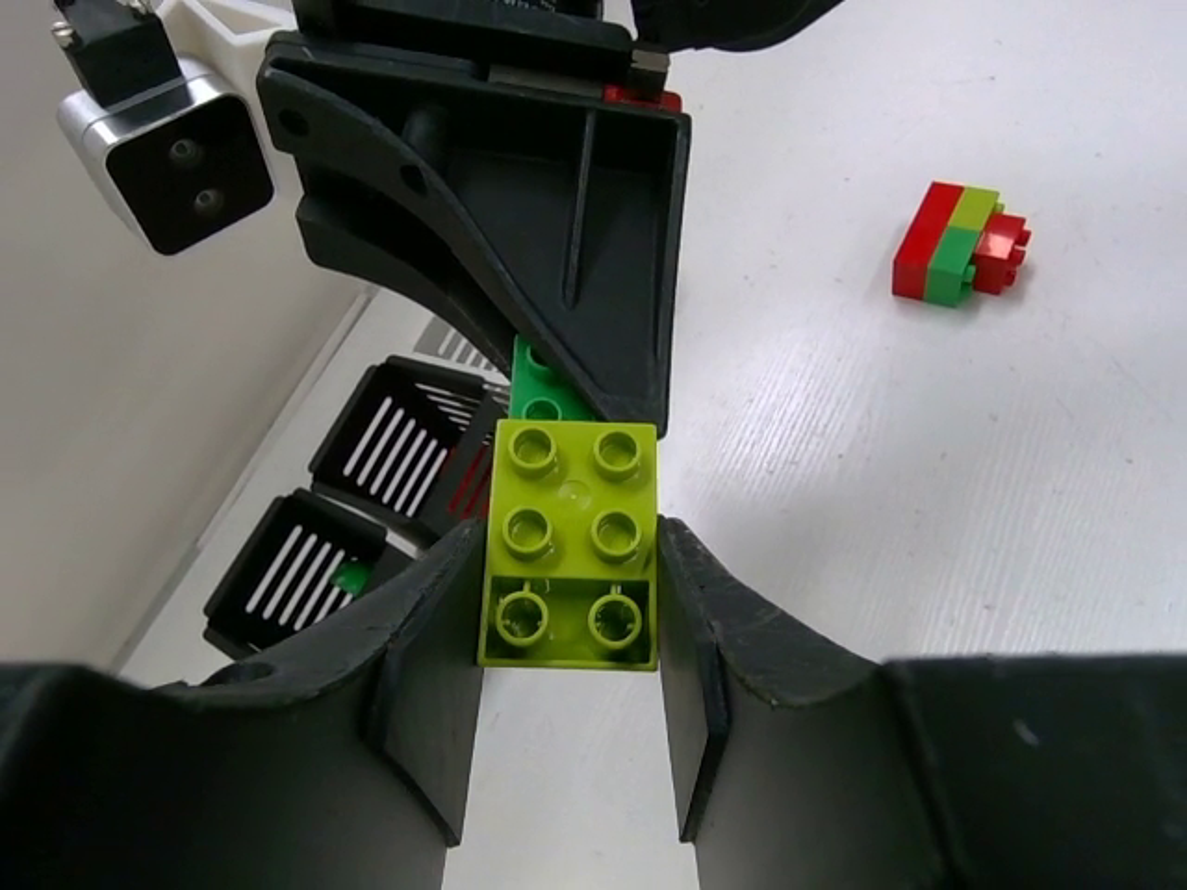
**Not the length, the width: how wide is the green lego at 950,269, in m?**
0.024

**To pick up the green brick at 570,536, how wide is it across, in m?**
0.030

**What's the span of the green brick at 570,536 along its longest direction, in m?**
0.045

